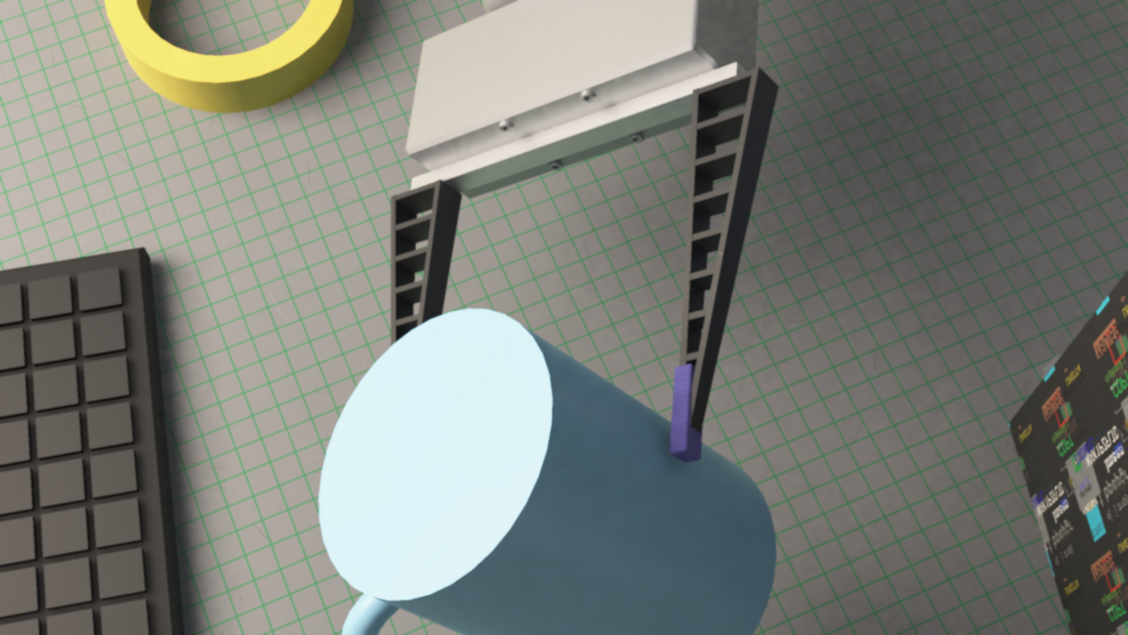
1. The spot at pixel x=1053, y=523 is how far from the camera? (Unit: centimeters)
56.5
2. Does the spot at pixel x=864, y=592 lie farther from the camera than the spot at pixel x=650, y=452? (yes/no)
yes
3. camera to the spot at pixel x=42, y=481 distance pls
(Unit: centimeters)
57.0
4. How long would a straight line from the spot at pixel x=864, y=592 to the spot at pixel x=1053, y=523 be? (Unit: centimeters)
7.3
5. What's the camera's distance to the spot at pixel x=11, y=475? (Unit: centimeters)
57.1
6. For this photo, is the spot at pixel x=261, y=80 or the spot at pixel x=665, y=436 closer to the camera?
spot at pixel x=665, y=436
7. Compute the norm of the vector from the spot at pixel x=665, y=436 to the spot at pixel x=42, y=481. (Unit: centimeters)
25.9
